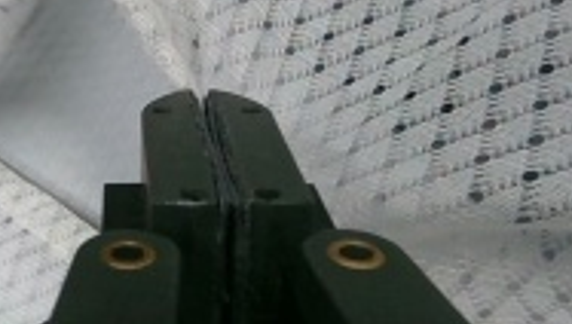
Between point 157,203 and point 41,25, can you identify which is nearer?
point 157,203

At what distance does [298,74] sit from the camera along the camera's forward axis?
163 mm

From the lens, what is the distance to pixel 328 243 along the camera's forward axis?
3.01 inches

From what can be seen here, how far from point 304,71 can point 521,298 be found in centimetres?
6.6

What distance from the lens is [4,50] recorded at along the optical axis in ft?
0.609

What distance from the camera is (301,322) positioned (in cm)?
7.7

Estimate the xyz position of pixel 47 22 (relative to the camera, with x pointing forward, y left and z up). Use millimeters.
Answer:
(194, 73, 43)

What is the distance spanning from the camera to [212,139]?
0.316 feet

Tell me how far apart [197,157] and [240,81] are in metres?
0.074

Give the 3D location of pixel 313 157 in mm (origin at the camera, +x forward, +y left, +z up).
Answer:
(154, -5, 1)

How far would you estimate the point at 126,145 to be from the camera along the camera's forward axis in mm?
179

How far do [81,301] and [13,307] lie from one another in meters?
0.111

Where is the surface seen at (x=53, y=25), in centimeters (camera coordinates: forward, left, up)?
(19.4, 7.1, 4.2)

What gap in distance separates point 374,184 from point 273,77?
0.122 ft

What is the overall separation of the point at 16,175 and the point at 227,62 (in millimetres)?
69

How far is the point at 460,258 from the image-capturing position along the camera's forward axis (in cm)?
13.9

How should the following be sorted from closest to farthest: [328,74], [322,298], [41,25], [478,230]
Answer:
[322,298]
[478,230]
[328,74]
[41,25]

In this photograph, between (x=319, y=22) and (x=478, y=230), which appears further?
(x=319, y=22)

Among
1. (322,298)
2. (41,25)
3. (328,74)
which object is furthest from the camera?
(41,25)

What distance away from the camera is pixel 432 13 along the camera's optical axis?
0.161 meters

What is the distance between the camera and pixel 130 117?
0.182m
